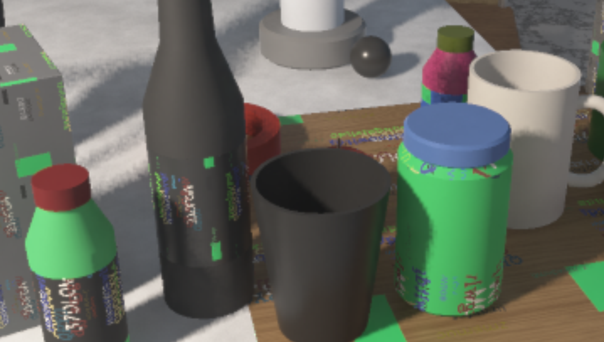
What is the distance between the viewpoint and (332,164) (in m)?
0.579

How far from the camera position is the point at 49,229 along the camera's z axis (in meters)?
0.506

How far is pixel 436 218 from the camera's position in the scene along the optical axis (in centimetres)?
55.0

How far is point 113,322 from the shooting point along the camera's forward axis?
1.771 feet

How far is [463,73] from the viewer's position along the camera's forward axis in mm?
731

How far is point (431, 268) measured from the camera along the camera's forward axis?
1.865 feet

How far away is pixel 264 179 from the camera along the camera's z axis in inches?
22.08

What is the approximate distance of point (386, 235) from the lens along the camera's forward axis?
2.221 ft

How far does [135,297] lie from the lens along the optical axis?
0.620 meters
